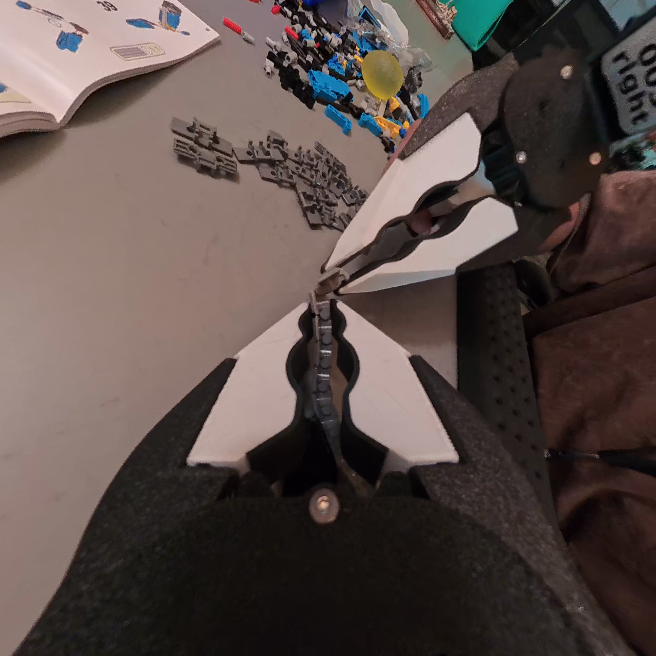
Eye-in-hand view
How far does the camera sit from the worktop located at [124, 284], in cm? I'd estimate 13.3 cm.
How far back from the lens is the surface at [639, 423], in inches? About 10.4 in from the camera.
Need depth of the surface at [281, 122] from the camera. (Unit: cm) The camera is 24.7 cm from the surface at [281, 122].
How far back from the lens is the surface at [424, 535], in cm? Maybe 4.8 cm.
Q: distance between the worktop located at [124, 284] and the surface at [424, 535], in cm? 15.4 cm or so.
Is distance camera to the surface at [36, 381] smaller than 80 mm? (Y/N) N
